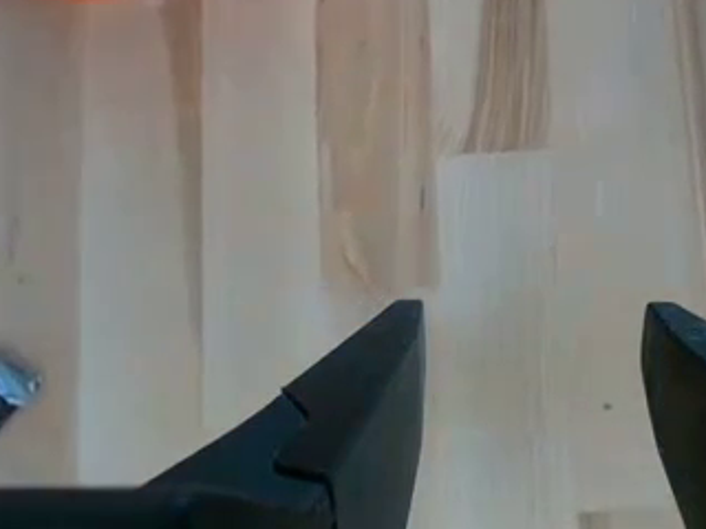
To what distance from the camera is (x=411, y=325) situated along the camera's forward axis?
9.8 centimetres

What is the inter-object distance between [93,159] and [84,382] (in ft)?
0.269

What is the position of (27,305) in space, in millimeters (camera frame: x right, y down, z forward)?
(-117, 14, 290)

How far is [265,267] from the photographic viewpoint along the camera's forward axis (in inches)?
10.70

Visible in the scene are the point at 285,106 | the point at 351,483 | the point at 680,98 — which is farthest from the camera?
the point at 285,106

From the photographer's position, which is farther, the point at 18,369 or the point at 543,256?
the point at 18,369

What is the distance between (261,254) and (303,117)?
0.053m

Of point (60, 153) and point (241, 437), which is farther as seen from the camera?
point (60, 153)

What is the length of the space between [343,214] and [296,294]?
0.033 m

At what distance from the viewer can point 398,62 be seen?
0.873 ft

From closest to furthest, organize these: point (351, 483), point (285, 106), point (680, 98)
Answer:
point (351, 483) < point (680, 98) < point (285, 106)

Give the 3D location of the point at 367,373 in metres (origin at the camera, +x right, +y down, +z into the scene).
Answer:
(0.002, 0.012, 0.083)

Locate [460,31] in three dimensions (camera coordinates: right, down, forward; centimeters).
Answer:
(4.0, -8.7, 26.2)

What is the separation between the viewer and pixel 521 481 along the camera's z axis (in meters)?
0.248

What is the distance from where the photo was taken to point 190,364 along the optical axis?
10.84 inches

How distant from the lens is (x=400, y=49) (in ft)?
0.873

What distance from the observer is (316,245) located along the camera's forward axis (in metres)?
0.268

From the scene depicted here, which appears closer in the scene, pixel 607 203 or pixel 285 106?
pixel 607 203

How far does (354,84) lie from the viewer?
0.883ft

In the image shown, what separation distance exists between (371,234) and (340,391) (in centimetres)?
18.7

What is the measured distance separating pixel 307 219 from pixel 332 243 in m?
0.013

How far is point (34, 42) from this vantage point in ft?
0.975

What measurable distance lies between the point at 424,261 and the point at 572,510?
0.101 meters
